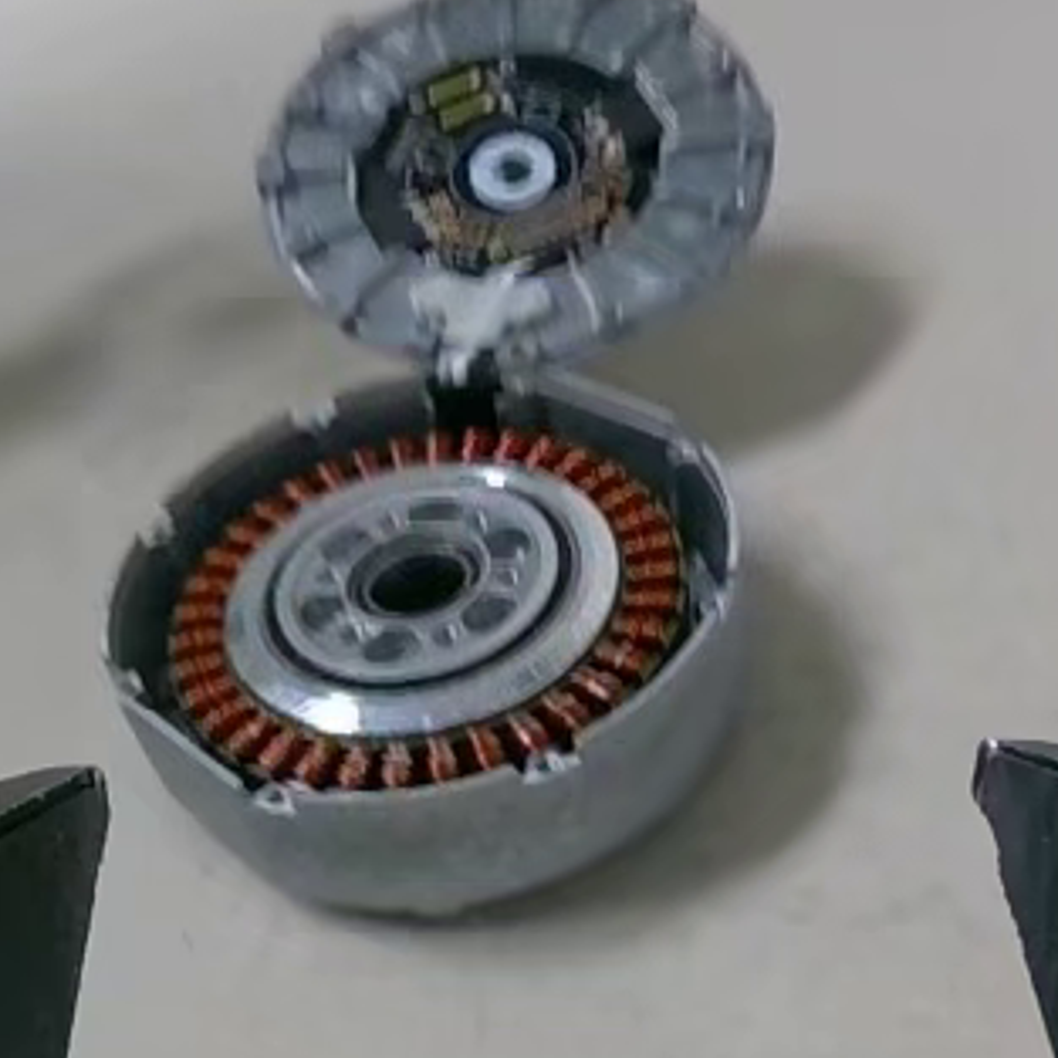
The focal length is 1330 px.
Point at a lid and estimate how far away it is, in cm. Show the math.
Pixel: (512, 160)
Endpoints: (293, 266), (744, 66)
Size in pixels = √((744 − 293)² + (266 − 66)²) = 493 px
Physical size ≈ 9.0 cm
Depth = focal length × physical size / size in pixels = 1330 × 9.0 / 493 = 24.3 cm
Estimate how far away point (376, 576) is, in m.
0.199
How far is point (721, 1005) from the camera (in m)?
0.166
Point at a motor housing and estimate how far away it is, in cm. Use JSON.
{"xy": [424, 637], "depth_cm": 18.6}
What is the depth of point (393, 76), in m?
0.246
